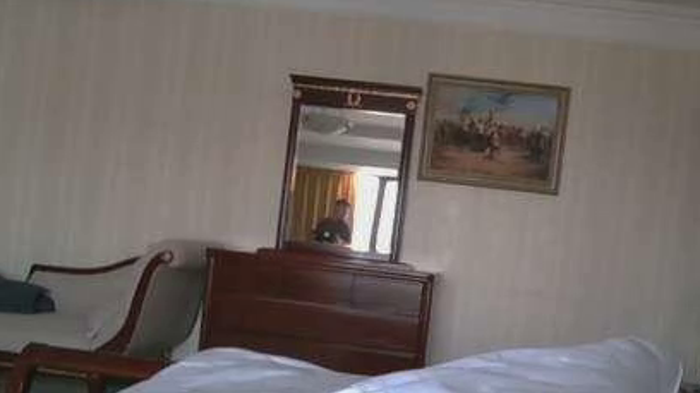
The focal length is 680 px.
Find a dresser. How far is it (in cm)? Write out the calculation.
Position in the image: (350, 314)
Edge pixels: (204, 295), (428, 321)
Span in the image = sqrt((428 - 204)^2 + (321 - 295)^2) = 226 px
Actual span ≈ 110.1 cm
Depth = focal length * actual span / span in the image = 680 * 110.1 / 226 = 331.3 cm
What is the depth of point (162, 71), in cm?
375.9
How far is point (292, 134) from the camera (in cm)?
369.1
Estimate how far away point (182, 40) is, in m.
3.752
